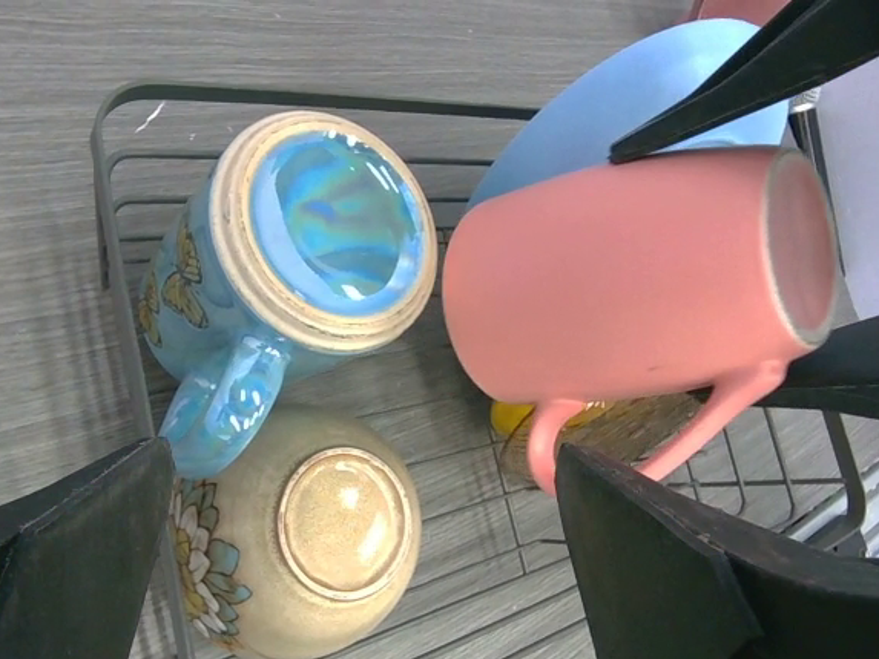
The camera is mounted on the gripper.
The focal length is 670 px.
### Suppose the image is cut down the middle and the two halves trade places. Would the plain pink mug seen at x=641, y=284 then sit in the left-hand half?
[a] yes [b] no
a

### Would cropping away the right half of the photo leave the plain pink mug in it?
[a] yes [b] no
b

